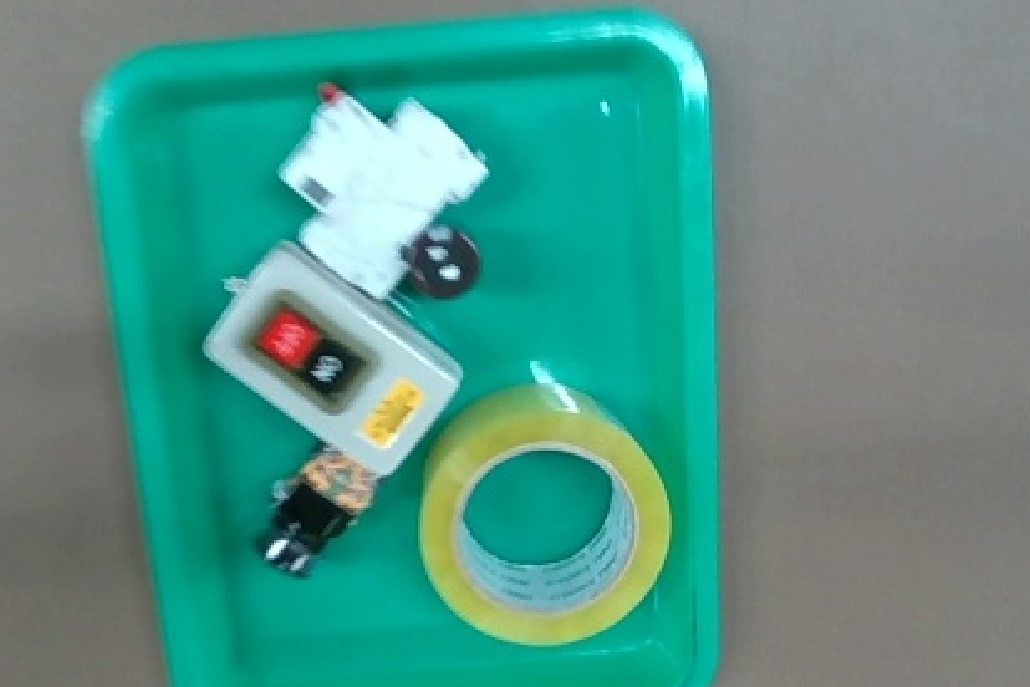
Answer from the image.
**Question:** Which would turn out longer in real life, the green tray at (x=583, y=105) or the tape?
**Answer:** green tray

**Question:** Answer down or up: on screen, which way is the green tray at (x=583, y=105) from the tape?
**Answer:** up

